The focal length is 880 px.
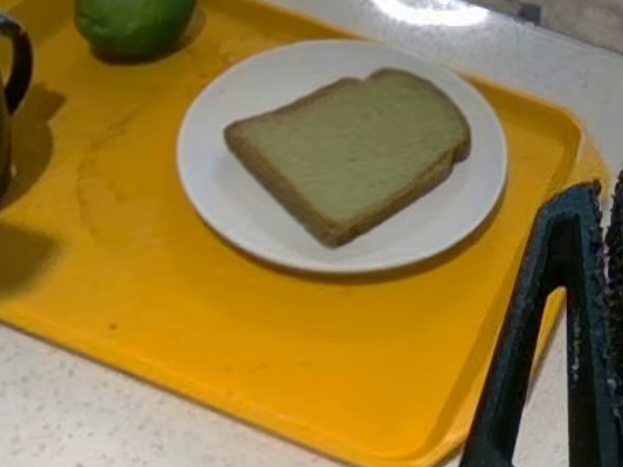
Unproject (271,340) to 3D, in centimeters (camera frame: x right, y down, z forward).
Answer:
(-2.0, 5.8, 49.6)

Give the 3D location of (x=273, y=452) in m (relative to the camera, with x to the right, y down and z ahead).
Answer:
(-0.018, 0.109, 0.454)

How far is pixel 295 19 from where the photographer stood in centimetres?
65.7

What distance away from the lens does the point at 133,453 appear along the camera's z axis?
0.46 m

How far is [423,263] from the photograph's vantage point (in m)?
0.52

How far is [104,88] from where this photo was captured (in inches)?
24.72

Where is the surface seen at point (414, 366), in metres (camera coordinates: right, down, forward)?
(0.056, 0.073, 0.482)

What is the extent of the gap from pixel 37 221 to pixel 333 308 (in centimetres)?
17.9

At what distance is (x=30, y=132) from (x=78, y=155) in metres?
0.04

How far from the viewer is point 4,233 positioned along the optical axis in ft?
1.80

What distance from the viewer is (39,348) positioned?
50.1cm

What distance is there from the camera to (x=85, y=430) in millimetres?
468

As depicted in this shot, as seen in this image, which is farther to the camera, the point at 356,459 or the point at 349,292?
the point at 349,292

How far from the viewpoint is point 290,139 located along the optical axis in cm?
56.2

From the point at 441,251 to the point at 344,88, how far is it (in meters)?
0.14

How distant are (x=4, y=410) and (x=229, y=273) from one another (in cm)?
13.0

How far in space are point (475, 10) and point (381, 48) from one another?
0.376 feet

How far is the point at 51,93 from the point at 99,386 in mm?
227

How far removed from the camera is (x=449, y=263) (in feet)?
1.72
